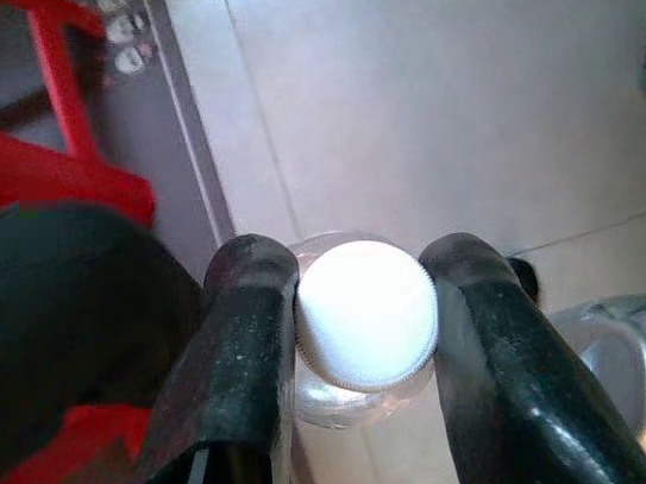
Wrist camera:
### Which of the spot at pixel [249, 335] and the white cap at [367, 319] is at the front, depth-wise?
spot at pixel [249, 335]

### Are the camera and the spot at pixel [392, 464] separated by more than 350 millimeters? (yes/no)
Yes.

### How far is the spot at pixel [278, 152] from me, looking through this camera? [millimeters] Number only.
704

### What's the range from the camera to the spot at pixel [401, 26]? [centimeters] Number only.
67.3

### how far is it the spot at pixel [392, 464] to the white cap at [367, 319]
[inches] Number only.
25.7

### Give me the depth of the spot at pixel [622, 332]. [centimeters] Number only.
27.6

